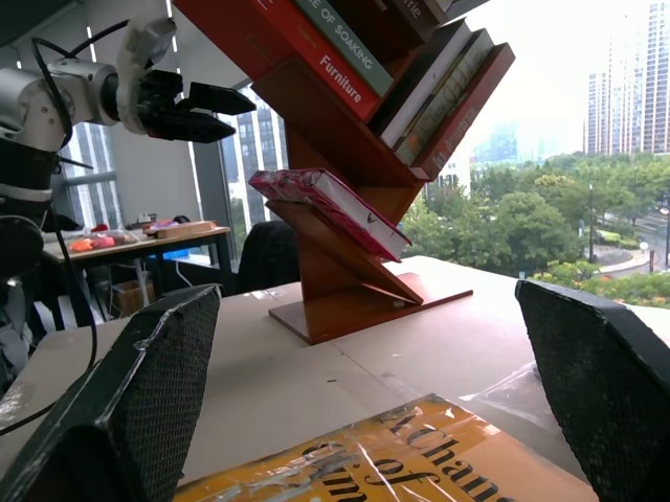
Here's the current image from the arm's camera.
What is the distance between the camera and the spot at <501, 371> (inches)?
I'd estimate 14.9 inches.
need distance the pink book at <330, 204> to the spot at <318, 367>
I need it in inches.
My estimate is 6.9 inches.
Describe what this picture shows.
Between two open black gripper jaws, a white table holds a slanted reddish-brown bookshelf with books and an orange-yellow book in front, with another robot arm on the left and trees and tall buildings outside the windows.
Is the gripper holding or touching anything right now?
No, the gripper's jaws are open and not holding anything.
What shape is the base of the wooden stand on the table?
Flat and rectangular
